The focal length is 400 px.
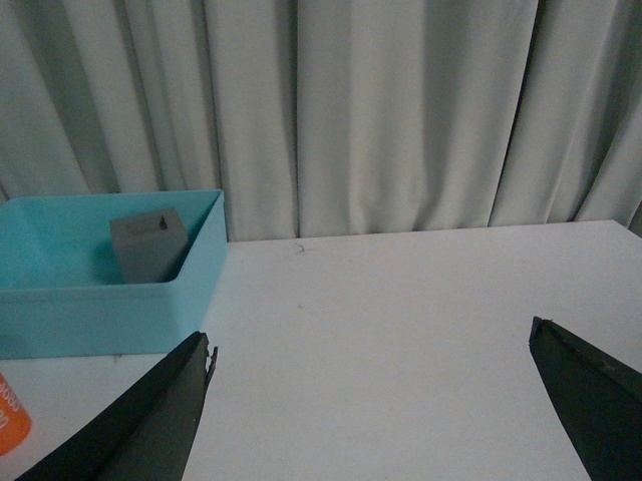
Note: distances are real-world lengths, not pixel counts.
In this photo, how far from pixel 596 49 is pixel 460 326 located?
397mm

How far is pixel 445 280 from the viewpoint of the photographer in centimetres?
55.8

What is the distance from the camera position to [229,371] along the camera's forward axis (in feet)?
1.412

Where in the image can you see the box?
[111, 301]

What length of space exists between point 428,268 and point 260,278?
245mm

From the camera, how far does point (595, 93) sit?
562 mm

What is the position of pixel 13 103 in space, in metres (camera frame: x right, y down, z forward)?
(-0.400, -0.184, 0.513)

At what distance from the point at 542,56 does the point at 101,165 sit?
0.632 m

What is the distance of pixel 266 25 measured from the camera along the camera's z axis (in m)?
0.488

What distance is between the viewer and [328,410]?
38.6 centimetres

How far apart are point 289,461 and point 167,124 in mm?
447

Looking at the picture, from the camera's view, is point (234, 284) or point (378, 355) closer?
point (378, 355)

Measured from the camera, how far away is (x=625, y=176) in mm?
632

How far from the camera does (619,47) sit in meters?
0.534

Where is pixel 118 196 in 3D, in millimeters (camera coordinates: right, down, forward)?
(-298, -71, 584)

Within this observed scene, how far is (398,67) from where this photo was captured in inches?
20.75

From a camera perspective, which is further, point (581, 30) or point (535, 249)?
point (535, 249)

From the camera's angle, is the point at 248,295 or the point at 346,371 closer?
the point at 346,371
